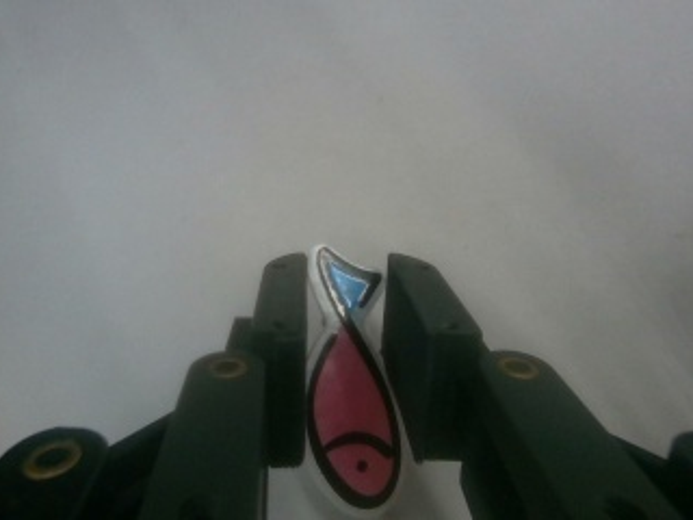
> The surface at column 289, row 102 is it farther from camera than the surface at column 332, row 479?
yes
> Distance of the surface at column 206, row 230 from the lens?
137 mm
> I need the actual distance from the surface at column 626, row 391 to the surface at column 24, row 66, not the on-screen one.
219 mm
> Tell me the distance from the camera to the surface at column 98, row 152.
149 mm
> Tell me the distance from the viewpoint to the surface at column 371, row 215.
137 mm
> The surface at column 24, row 66 farther than the surface at column 626, row 391 by?
48 mm
> Please give distance of the surface at column 98, row 152 from the surface at column 371, row 215.
93 mm
